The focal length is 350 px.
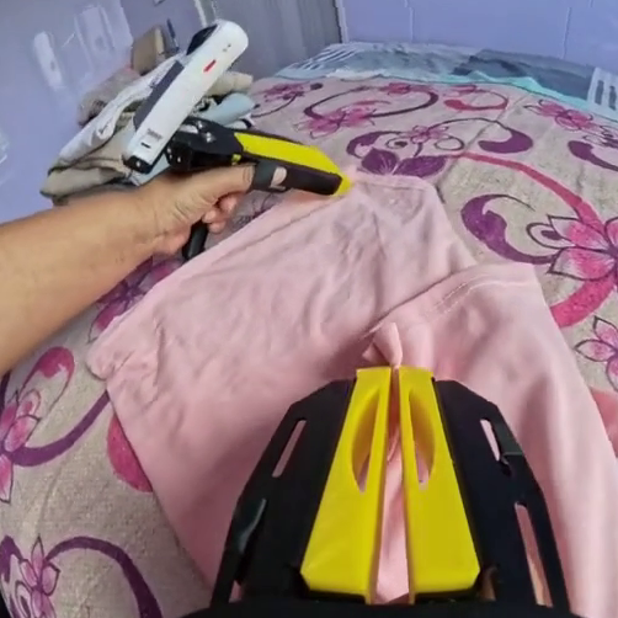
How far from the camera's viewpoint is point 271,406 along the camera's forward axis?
0.210 meters

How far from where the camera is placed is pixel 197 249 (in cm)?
33.7

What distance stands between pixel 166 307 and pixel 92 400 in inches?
4.04

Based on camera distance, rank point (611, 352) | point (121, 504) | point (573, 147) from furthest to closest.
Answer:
point (573, 147) → point (121, 504) → point (611, 352)

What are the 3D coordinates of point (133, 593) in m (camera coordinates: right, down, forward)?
(-0.116, 0.155, 0.150)

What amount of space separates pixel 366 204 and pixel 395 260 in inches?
3.51

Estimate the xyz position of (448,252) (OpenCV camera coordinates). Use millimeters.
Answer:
(103, -45, 248)

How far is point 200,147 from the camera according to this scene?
0.251 metres

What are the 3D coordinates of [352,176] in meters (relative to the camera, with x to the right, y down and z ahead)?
(0.042, -0.144, 0.368)

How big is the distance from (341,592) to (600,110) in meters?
0.808

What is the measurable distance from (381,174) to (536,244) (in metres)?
0.190

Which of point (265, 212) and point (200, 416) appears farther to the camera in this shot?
point (265, 212)

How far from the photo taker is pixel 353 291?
0.254m

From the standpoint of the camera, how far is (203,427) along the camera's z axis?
0.703 feet

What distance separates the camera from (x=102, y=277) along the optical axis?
0.284m

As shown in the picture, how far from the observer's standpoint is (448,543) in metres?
0.053

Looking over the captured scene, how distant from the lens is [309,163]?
30.5 centimetres

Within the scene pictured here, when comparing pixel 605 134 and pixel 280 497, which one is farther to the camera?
pixel 605 134

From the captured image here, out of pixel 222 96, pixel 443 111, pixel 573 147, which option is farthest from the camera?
pixel 222 96

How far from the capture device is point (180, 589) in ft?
0.483

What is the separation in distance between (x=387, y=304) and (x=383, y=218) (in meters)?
0.104

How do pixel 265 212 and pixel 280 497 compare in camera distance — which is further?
pixel 265 212

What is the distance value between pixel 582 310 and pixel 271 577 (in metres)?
0.247
